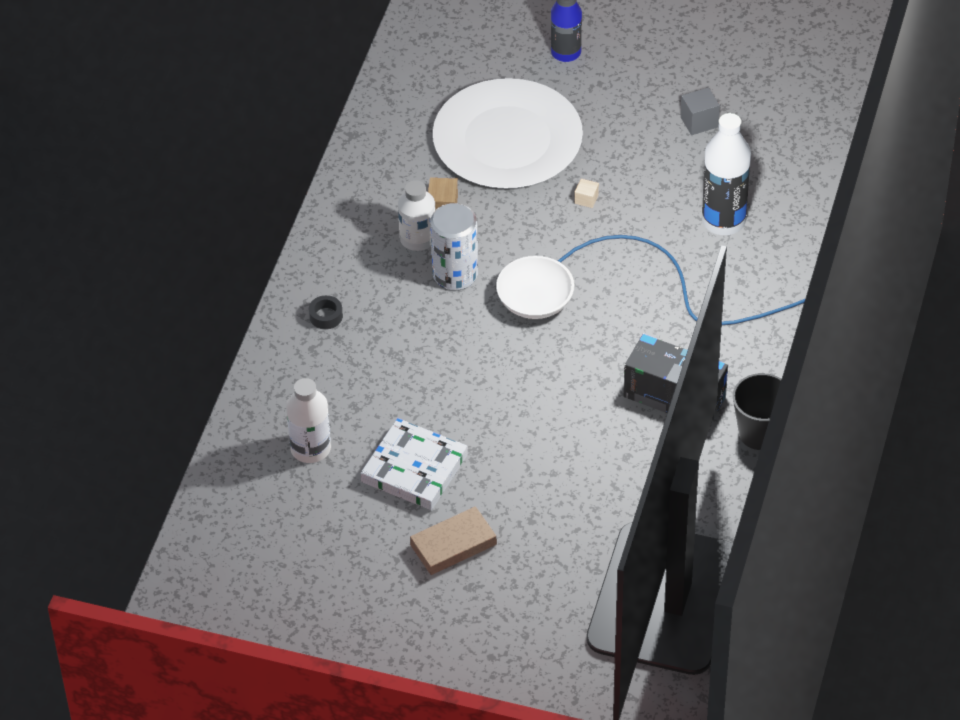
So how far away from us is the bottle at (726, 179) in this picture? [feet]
15.1
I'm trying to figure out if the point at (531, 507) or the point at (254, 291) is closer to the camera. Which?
point at (531, 507)
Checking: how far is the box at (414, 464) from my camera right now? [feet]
14.5
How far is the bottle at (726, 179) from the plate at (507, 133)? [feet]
1.3
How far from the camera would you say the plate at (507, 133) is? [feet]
15.8
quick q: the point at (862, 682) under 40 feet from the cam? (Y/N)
Y.
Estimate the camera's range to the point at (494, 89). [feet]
16.0
